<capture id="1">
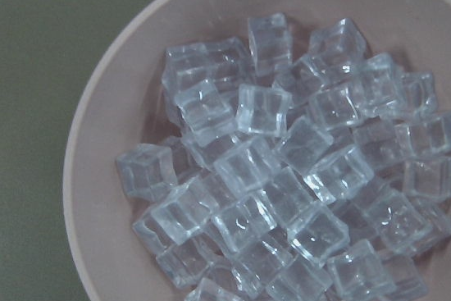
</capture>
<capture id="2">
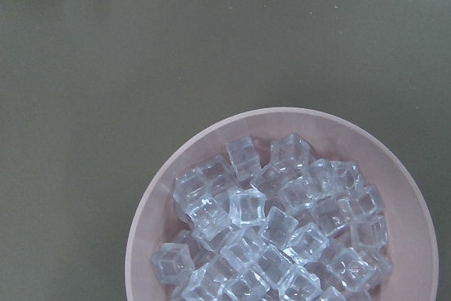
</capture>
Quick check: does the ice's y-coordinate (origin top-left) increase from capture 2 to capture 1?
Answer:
no
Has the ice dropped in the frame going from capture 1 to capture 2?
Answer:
yes
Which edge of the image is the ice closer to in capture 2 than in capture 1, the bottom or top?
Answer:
bottom
